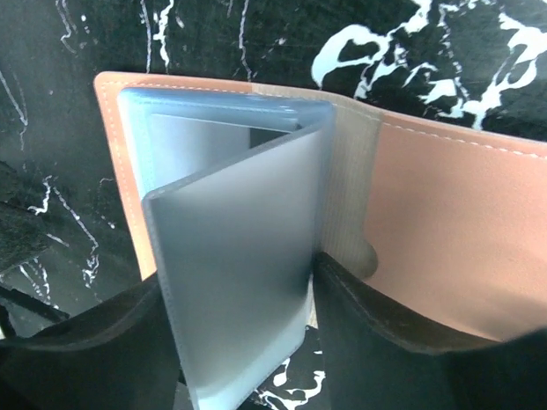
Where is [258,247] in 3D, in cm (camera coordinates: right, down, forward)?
(-0.4, 1.2, 10.7)

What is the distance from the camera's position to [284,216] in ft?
0.359

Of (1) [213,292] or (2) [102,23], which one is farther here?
(2) [102,23]

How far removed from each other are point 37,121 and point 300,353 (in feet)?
0.535

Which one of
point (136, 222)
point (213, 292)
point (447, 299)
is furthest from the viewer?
point (136, 222)

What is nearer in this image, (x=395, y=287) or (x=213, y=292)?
(x=213, y=292)

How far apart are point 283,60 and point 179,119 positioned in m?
0.036

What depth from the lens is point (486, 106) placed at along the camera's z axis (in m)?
0.105

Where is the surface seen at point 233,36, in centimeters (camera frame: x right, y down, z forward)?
(-1.2, -5.1, 11.5)

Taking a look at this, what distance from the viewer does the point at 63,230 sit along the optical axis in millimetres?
199

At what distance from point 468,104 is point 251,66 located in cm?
6.3

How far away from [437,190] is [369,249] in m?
0.031

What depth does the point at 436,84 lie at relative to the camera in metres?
0.105

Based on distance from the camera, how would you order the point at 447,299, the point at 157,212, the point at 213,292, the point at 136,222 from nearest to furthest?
the point at 157,212
the point at 213,292
the point at 447,299
the point at 136,222

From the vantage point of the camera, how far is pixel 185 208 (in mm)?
80

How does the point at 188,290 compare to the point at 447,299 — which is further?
the point at 447,299

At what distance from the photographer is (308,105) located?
0.107 m

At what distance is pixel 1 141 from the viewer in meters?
0.175

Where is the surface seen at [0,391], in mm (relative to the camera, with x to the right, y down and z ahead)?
(-32, 22, 43)

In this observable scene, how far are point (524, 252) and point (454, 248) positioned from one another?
17 mm

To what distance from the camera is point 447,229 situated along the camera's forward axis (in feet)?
0.367

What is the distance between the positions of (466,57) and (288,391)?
7.47 inches

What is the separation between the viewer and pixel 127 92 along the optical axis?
0.406 feet
